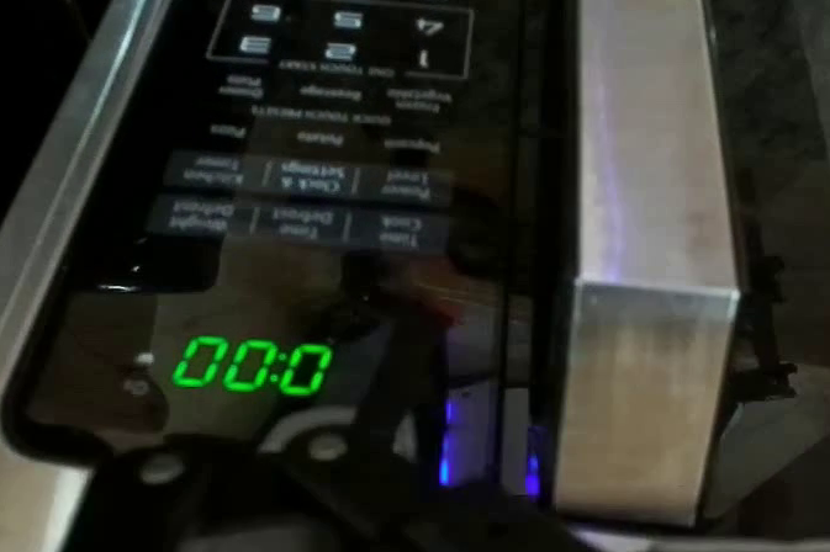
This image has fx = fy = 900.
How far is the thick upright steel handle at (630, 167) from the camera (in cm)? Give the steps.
Real size ≈ 2.3 cm
Edge pixels: (576, 166), (724, 170)
Apparent size = √((724 − 576)² + (170 − 166)²) = 148 px
Distance from the camera = focal length × real size ÷ apparent size = 900 × 2.3 ÷ 148 = 14.0 cm
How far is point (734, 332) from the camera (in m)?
0.130
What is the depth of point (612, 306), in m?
0.129
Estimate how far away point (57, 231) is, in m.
0.172
